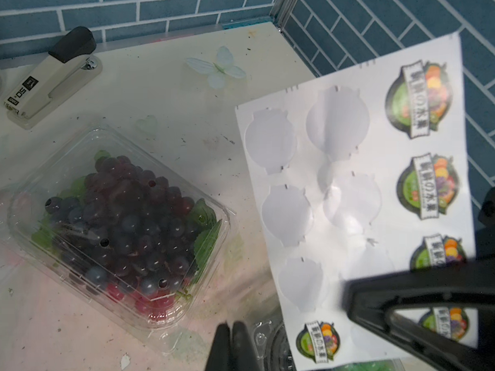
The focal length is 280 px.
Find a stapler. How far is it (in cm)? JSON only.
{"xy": [70, 67], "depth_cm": 38.2}
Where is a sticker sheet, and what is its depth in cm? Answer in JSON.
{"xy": [354, 141], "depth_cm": 10.7}
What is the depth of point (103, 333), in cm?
29.4
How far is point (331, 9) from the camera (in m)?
0.598
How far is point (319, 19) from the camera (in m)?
0.626
